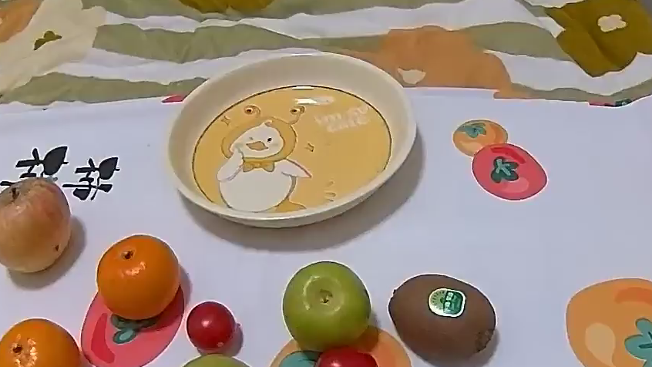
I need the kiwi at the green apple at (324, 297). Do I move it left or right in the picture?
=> left
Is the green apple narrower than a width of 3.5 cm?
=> no
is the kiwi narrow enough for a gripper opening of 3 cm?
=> no
